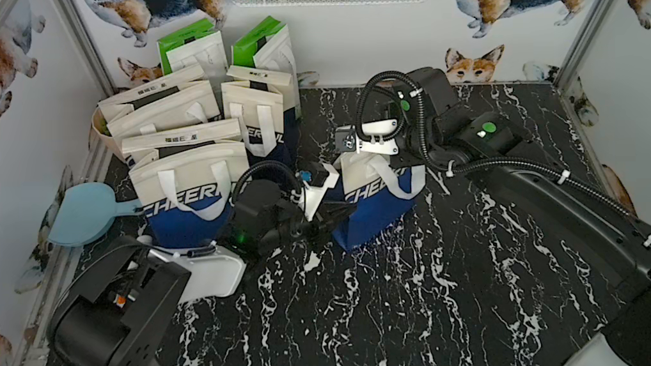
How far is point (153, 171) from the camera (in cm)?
77.7
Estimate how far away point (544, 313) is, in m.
0.873
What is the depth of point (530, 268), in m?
0.926
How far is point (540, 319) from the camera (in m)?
0.865
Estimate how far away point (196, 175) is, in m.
0.803
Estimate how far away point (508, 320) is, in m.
0.861
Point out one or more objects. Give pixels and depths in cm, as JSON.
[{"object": "dark blue white bag", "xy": [252, 99], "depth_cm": 86.7}, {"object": "blue white bag", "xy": [188, 99], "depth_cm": 88.1}, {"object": "blue white bag", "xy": [185, 182], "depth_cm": 82.4}, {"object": "green white takeout bag", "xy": [199, 46], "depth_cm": 96.5}]
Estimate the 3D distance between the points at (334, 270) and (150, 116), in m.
0.451
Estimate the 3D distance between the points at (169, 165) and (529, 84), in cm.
94.7
